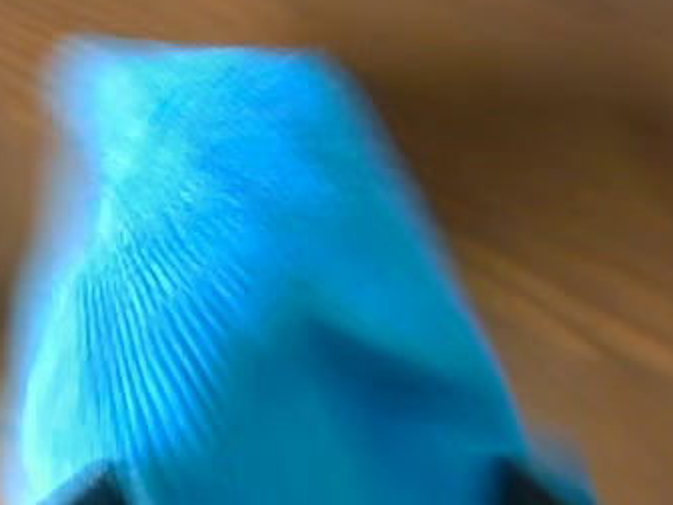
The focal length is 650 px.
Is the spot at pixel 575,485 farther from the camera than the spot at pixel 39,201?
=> No
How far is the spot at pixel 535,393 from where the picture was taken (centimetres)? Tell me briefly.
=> 36.1 cm from the camera.
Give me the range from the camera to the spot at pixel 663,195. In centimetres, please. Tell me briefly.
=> It's about 37.0 cm away.
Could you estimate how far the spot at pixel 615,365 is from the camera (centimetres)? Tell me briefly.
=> I'd estimate 35.9 cm.
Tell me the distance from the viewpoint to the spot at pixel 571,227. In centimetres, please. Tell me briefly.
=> Maybe 37.3 cm.
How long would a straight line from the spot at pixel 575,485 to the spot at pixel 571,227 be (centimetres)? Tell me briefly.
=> Looks like 14.1 cm.
